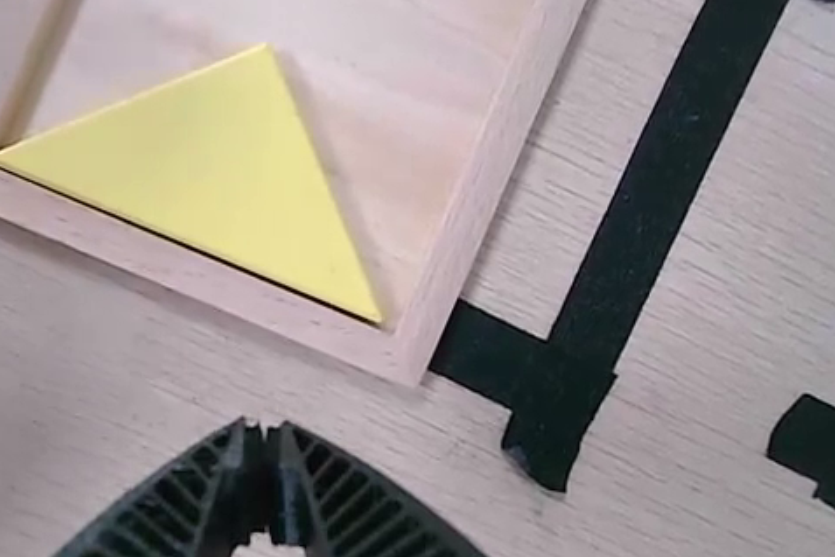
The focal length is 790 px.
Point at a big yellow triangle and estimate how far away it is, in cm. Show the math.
Pixel: (203, 167)
Endpoints: (183, 244), (266, 43)
Size in pixels = sqrt((266 - 183)^2 + (244 - 43)^2) = 217 px
Physical size: about 4.9 cm
Depth = focal length * physical size / size in pixels = 790 * 4.9 / 217 = 17.8 cm
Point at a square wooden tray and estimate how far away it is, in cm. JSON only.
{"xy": [505, 160], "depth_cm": 18.6}
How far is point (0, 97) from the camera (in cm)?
17.9
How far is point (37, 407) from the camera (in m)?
0.190
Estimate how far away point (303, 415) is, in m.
0.193
